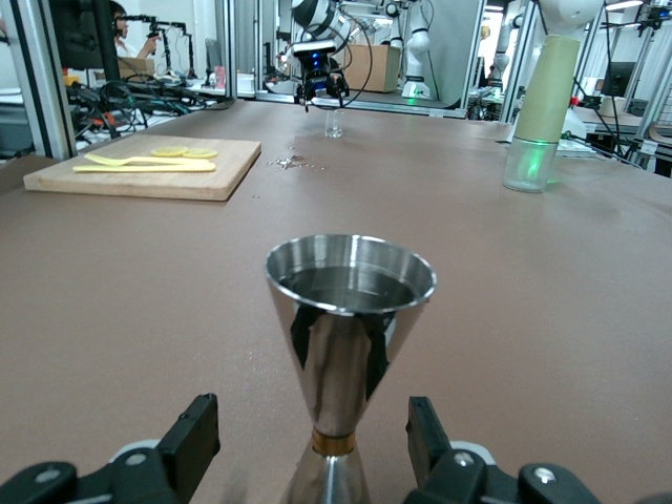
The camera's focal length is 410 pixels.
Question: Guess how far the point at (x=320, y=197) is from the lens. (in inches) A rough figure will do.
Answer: Around 22 in

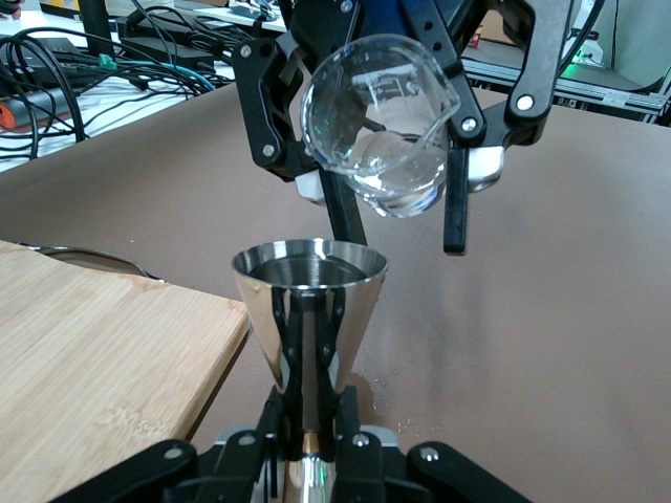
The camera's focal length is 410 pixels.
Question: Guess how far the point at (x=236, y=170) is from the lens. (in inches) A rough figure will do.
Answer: Around 18 in

